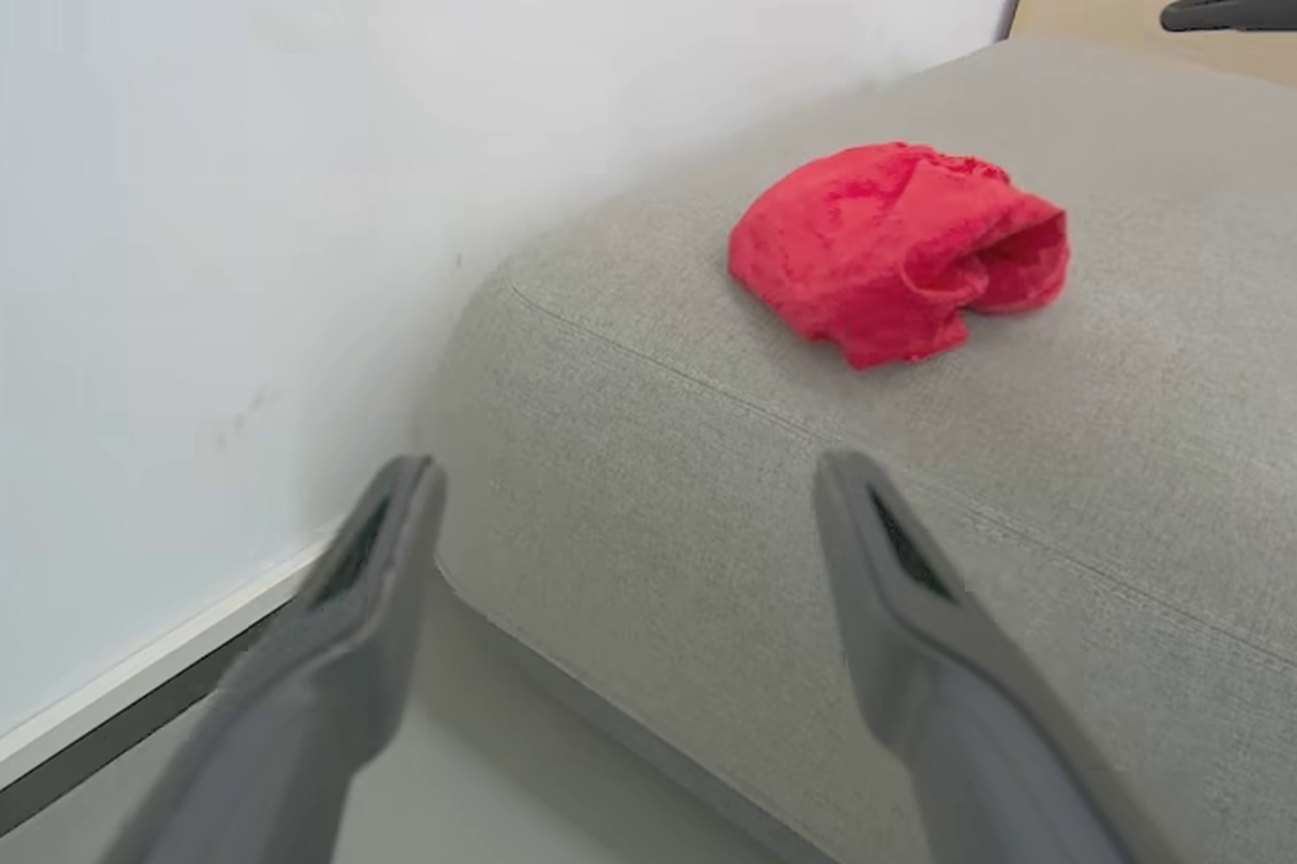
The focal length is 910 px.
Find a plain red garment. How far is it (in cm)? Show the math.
Location: (892, 239)
Edges: (759, 298), (1041, 199)
Size in pixels = √((1041 - 759)² + (298 - 199)²) = 299 px
Physical size ≈ 13.5 cm
Distance = focal length × physical size / size in pixels = 910 × 13.5 / 299 = 41.1 cm
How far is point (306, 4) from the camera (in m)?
0.497
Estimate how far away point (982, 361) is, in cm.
44.5
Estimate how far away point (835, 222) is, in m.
0.450
